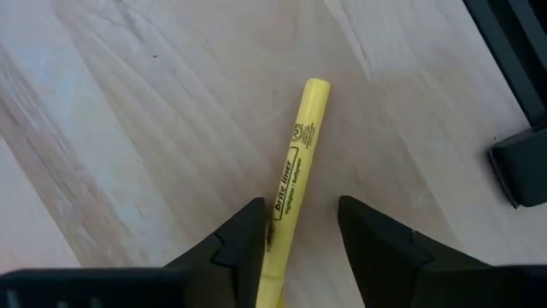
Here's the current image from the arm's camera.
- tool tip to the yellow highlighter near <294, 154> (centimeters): 3
